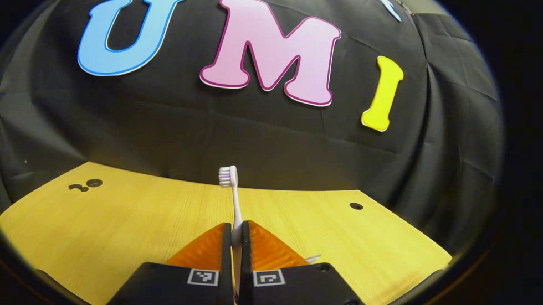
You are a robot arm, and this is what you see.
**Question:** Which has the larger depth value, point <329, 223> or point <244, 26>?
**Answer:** Point <329, 223>.

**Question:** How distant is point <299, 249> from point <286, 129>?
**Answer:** Approximately 331 mm.

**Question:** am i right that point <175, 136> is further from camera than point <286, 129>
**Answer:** No.

